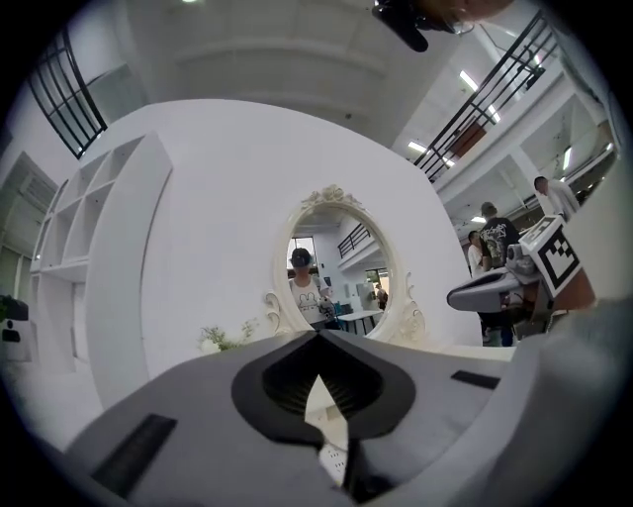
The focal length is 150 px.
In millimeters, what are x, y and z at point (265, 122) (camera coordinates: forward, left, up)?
(840, 369, 953)

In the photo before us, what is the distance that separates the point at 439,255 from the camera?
0.757m

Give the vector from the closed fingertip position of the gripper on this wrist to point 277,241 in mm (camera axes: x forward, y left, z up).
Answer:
(432, 153, 101)

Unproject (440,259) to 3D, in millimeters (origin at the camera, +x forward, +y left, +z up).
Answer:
(746, -745, -36)

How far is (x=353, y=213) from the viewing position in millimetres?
690

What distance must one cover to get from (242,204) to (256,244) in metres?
0.200

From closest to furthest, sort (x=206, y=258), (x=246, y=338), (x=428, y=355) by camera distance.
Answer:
1. (x=428, y=355)
2. (x=246, y=338)
3. (x=206, y=258)

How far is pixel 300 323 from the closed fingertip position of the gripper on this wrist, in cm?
39.0

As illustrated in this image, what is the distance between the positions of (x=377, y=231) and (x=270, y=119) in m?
1.120

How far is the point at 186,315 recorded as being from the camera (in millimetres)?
403

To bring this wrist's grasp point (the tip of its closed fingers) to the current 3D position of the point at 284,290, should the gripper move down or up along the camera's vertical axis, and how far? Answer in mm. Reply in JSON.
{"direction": "down", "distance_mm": 69}

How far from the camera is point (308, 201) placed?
61.7 centimetres

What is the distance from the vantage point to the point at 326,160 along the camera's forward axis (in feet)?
2.603

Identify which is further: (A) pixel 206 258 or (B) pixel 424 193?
(B) pixel 424 193

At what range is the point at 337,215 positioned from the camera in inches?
27.47

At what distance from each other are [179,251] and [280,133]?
0.912 m

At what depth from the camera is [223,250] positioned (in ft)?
1.657

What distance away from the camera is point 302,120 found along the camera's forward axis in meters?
0.946

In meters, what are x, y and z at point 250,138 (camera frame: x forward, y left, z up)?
(0.744, 0.408, 0.719)

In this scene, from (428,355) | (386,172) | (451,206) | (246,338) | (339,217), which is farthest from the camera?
(451,206)

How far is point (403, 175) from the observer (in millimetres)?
970

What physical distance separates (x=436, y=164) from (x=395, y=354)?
452.4cm

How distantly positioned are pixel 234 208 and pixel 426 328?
999 millimetres

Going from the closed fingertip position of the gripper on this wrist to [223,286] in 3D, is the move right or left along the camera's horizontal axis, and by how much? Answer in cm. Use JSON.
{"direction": "left", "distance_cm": 33.3}

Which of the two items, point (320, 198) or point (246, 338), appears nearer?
point (246, 338)

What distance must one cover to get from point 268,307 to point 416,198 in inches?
44.36
